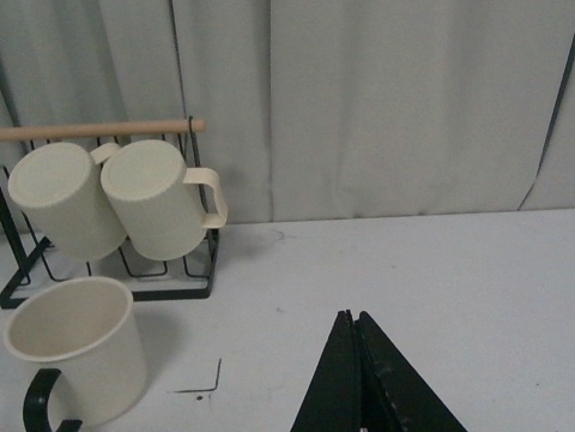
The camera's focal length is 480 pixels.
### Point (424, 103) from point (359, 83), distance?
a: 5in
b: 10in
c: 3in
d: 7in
c

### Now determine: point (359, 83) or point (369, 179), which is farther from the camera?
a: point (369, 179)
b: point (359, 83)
a

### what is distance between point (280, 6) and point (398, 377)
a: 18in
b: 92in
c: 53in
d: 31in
a

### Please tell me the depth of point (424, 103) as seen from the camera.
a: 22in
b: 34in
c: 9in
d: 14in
a

